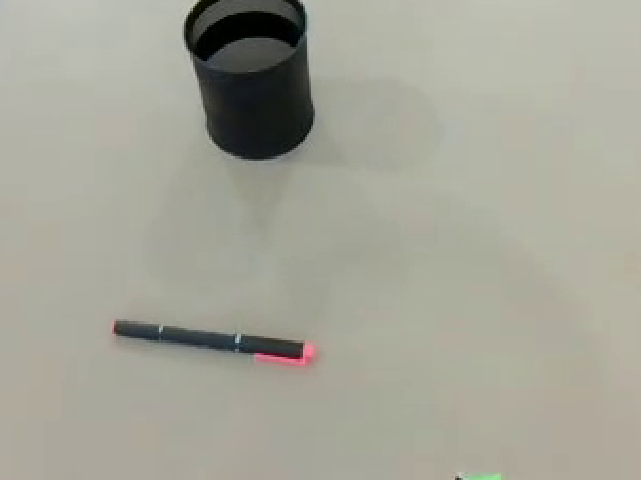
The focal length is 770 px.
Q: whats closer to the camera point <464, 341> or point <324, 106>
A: point <464, 341>
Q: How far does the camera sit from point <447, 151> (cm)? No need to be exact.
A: 56 centimetres
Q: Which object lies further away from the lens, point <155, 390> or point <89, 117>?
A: point <89, 117>
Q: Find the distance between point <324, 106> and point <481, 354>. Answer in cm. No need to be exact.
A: 22 centimetres
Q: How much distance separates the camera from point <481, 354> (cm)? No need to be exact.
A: 49 centimetres
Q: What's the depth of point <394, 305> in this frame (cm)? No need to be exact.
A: 51 centimetres
